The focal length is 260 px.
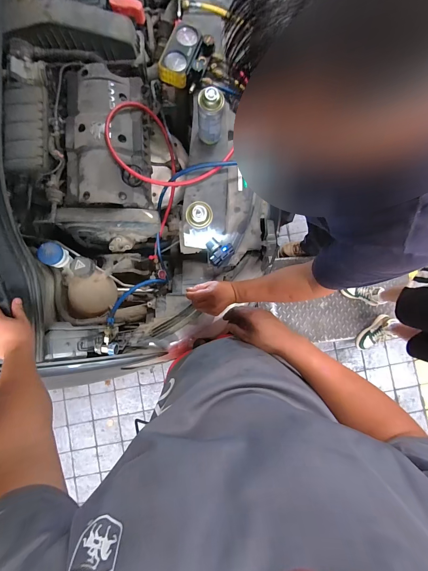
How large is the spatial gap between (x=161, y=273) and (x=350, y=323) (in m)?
1.22

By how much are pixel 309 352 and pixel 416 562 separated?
294 mm

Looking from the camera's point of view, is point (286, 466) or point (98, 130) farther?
point (98, 130)

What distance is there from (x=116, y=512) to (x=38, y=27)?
1.06 metres

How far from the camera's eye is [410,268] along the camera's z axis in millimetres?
406

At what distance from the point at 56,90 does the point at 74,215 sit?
37.7 cm

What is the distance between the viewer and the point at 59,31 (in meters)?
0.69

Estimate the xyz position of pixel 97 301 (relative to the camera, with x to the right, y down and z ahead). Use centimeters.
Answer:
(-31.8, 4.4, 71.0)

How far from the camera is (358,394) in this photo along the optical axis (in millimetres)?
407

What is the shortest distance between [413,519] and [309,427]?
0.319 feet

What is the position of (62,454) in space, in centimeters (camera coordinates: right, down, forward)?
(-89.9, 100.3, 153.9)

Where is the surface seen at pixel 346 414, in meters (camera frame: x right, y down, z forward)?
(0.206, 0.200, 0.403)

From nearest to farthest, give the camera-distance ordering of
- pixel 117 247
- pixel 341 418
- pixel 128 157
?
1. pixel 341 418
2. pixel 128 157
3. pixel 117 247

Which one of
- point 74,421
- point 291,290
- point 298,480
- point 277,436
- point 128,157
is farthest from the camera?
point 74,421

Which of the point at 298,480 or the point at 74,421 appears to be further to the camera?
the point at 74,421

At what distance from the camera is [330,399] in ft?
1.38

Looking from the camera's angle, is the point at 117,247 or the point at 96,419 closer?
the point at 117,247

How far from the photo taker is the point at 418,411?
1553 mm

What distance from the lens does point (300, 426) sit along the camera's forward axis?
0.913ft

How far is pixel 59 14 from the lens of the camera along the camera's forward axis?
2.214 ft

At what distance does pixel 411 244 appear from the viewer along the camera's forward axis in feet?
1.19

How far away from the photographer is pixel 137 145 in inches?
28.81

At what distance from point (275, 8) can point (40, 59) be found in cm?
62.1
